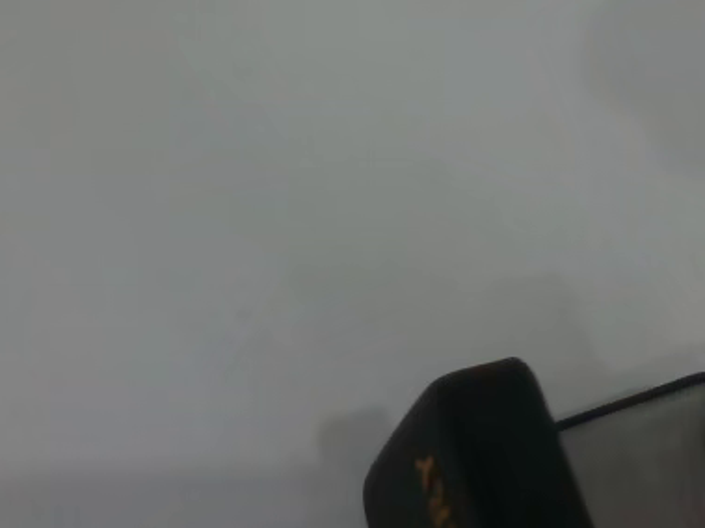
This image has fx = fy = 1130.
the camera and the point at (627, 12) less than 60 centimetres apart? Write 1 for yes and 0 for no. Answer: 1
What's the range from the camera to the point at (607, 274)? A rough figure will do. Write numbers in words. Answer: Twenty-seven centimetres
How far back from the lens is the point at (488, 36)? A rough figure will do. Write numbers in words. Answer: Thirty centimetres
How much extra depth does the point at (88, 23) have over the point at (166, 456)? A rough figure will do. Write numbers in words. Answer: Five centimetres
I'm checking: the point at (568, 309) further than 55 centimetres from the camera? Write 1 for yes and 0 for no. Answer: 0
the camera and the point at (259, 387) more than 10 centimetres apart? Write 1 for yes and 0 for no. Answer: 1
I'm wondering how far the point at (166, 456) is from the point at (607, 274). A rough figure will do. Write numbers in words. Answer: Eleven centimetres
